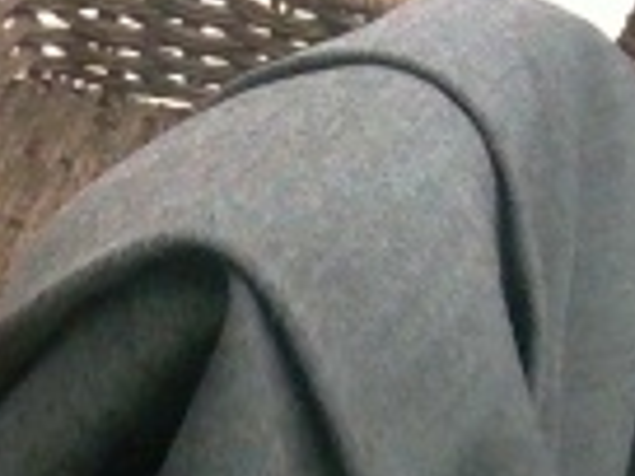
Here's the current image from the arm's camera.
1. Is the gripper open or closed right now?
I can't tell, because no part of the gripper is visible in the photo.
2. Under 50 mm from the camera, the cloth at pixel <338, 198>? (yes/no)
No.
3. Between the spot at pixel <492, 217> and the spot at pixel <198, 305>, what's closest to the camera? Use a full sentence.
Checking the spot at pixel <492, 217> against the spot at pixel <198, 305>, the one with less depth is the spot at pixel <198, 305>.
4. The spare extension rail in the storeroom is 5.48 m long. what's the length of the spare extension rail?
5.48 m
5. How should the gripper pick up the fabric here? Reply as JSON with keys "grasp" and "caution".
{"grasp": "pinch one of the raised folds", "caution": "lift slowly so it doesn't snag or drag on anything nearby"}
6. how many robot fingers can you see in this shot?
There are zero robot fingers visible in the shot.
